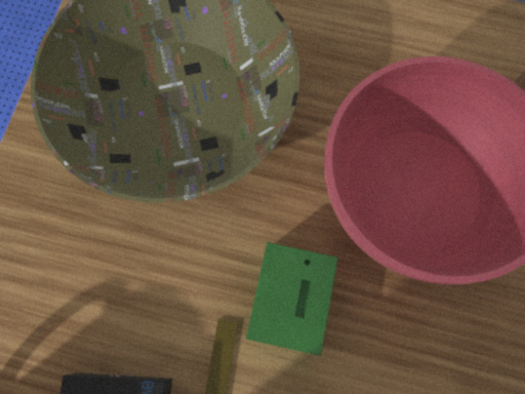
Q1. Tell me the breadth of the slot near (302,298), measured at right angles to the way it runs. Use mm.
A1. 7 mm

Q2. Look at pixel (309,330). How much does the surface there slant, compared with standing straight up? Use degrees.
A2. 90 deg

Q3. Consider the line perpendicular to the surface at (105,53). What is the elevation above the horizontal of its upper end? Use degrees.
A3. 46 deg

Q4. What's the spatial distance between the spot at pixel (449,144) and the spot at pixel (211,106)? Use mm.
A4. 197 mm

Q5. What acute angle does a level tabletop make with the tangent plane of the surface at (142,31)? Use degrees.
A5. 44 deg

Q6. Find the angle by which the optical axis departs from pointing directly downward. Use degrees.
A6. 16 deg

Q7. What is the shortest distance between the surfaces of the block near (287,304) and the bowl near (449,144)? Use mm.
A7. 17 mm

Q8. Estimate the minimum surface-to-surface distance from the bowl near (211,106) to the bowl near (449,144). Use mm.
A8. 30 mm

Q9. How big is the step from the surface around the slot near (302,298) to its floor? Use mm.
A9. 5 mm

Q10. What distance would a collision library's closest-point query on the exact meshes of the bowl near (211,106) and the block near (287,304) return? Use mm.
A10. 50 mm

